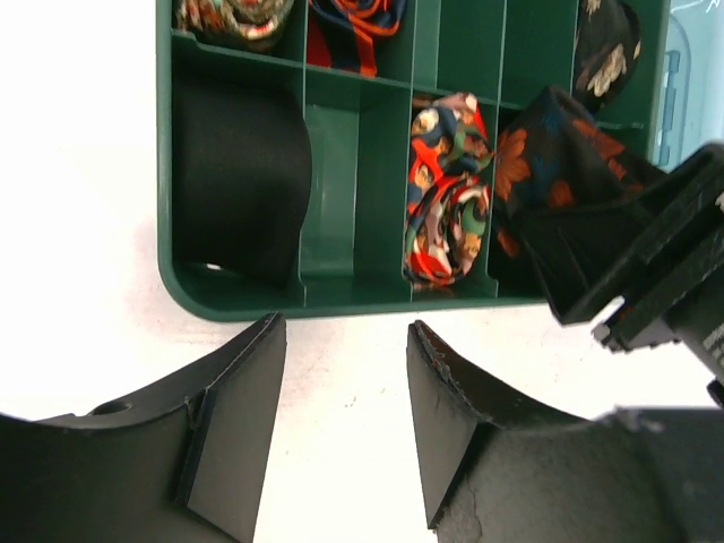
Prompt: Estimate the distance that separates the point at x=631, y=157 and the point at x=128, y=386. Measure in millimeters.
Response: 298 mm

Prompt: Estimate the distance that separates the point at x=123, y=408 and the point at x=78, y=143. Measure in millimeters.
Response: 212 mm

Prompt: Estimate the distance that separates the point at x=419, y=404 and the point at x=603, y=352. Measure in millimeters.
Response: 386 mm

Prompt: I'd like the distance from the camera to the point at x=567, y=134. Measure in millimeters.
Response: 230 mm

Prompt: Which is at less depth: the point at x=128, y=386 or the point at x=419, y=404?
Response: the point at x=419, y=404

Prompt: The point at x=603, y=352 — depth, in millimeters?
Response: 429 mm

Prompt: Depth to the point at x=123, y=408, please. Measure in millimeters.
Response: 73 mm

